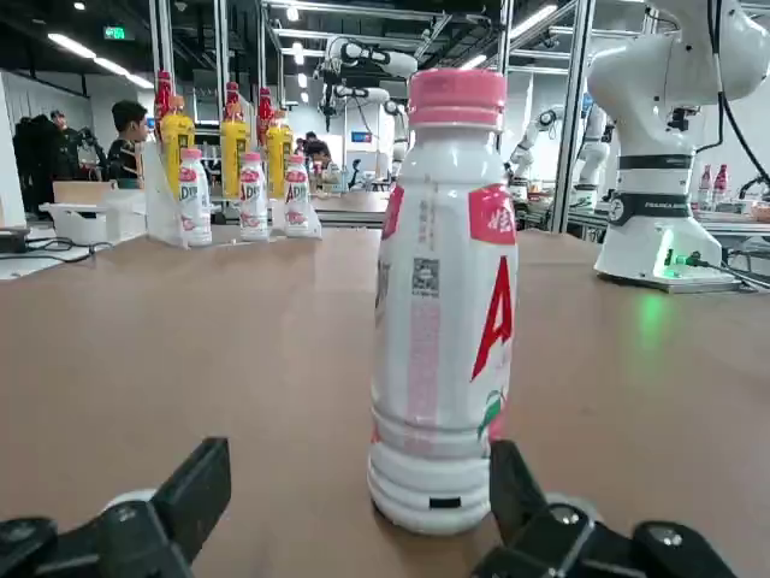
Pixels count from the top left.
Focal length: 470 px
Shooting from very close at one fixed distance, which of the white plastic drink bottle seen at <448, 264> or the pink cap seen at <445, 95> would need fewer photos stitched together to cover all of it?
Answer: The pink cap.
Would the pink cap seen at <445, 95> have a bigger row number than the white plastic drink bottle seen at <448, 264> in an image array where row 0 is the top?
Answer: No.
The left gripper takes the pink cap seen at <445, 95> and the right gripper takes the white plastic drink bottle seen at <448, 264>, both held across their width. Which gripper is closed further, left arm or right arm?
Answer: Left arm.
